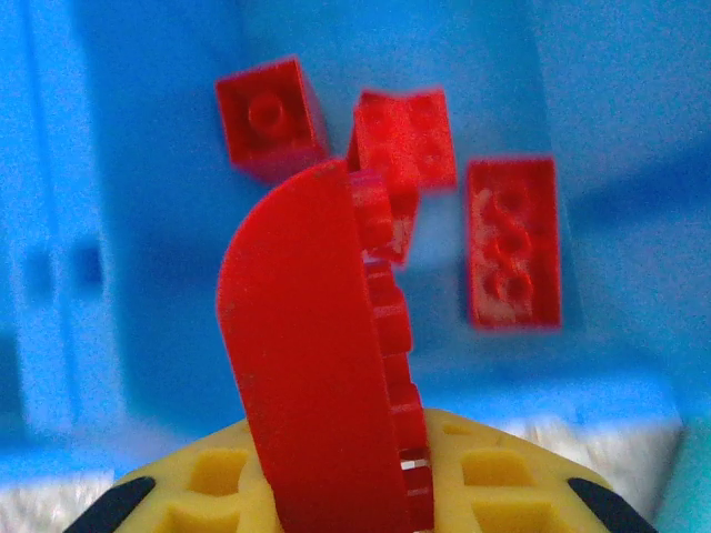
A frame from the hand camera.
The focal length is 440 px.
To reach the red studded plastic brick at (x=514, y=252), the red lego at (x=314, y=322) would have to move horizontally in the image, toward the right.
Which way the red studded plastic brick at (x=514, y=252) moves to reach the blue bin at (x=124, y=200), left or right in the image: left.
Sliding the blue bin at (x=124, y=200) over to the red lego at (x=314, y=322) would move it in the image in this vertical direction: down.
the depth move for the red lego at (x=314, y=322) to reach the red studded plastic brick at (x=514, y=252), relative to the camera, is farther
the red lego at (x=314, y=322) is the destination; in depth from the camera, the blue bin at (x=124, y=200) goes closer
